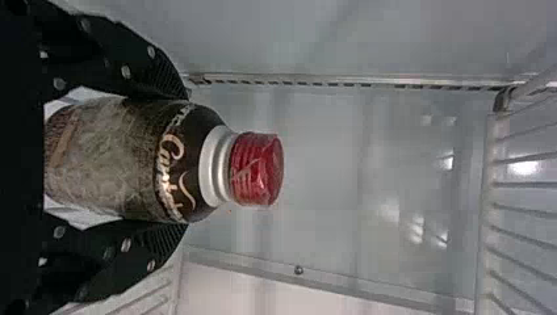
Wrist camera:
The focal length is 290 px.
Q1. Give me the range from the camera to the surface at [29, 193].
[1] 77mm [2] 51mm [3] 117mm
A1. [1] 77mm

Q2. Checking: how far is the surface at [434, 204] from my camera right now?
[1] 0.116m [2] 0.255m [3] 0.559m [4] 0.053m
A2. [2] 0.255m

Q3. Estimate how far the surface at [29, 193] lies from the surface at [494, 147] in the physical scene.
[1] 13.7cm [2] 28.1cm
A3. [2] 28.1cm

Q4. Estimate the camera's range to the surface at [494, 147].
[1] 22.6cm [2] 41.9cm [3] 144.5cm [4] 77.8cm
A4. [1] 22.6cm

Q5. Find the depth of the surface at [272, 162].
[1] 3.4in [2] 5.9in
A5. [2] 5.9in

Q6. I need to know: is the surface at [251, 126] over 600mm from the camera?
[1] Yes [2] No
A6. [2] No

